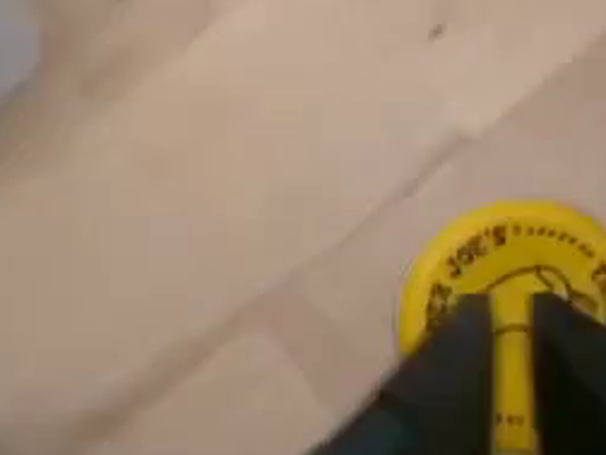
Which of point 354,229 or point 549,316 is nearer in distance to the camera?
point 549,316

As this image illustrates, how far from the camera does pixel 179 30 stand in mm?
288

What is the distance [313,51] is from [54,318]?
0.130 metres

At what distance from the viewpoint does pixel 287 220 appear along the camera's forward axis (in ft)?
0.887

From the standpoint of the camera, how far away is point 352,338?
0.854 ft

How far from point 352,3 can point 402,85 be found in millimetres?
35

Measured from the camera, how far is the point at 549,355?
3.41 inches

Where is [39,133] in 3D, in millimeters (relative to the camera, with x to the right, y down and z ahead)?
(-94, -34, 299)

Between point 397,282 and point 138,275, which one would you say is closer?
point 397,282

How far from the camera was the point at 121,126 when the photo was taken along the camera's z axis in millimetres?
290

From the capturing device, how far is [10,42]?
0.284 metres

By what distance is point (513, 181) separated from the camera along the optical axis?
250mm

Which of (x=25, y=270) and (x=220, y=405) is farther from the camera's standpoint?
(x=25, y=270)

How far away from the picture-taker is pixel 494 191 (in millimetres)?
252

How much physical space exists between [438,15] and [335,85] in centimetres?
4.3

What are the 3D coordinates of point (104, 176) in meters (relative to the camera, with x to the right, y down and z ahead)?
(-0.069, -0.018, 0.290)

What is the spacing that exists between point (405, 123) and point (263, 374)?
9.6 cm
